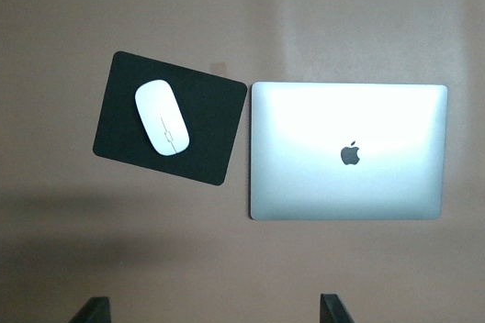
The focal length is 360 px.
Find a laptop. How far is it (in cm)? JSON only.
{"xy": [344, 151], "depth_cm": 54.7}
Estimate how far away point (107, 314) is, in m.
0.147
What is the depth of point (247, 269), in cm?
56.5
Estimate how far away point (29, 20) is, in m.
0.517
